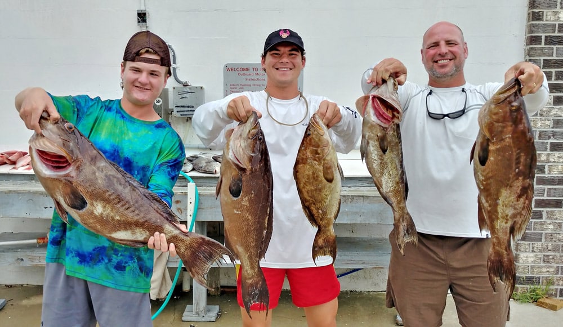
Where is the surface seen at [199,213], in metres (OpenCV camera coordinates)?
(-0.83, 0.50, 4.20)

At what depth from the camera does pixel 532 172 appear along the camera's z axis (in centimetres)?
218

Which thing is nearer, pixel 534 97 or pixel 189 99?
pixel 534 97

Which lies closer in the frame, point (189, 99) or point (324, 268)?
point (324, 268)

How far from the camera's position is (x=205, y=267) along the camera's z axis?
7.22ft

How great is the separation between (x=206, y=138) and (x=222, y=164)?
2.03 feet

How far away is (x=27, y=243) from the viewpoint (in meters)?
4.76

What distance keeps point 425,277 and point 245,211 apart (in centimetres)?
144

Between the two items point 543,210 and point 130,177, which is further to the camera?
point 543,210

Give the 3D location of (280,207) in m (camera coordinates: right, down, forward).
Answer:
(-0.01, 0.30, 2.86)

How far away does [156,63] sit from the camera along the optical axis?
7.95 ft

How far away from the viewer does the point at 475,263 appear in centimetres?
279

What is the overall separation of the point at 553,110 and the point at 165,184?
454cm

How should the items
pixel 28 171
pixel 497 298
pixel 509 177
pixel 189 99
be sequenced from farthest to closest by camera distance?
pixel 189 99 > pixel 28 171 > pixel 497 298 > pixel 509 177

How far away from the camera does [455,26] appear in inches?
113

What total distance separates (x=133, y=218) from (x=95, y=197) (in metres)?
0.22

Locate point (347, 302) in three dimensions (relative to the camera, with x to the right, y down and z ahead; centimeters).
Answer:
(82, 174, 521)

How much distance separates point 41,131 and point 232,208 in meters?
1.02

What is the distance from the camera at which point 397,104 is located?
2305mm

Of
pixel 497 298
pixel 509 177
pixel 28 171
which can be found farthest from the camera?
pixel 28 171

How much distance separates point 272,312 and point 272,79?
309cm

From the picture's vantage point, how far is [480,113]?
7.34 feet

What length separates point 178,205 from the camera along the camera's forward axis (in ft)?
13.8
